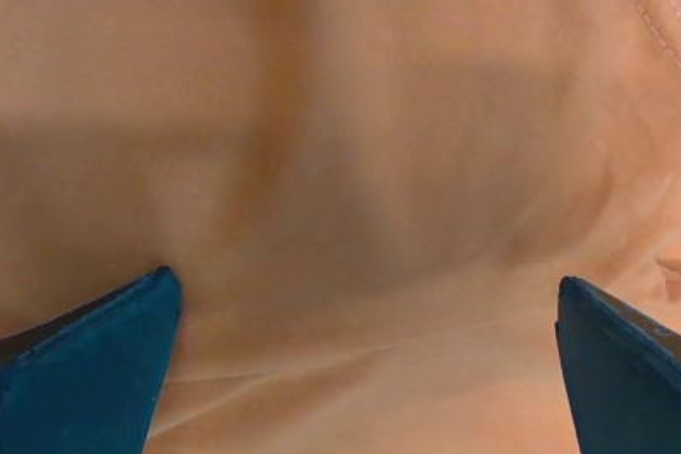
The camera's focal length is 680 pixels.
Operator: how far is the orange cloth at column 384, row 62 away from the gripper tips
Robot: ~4.9 cm
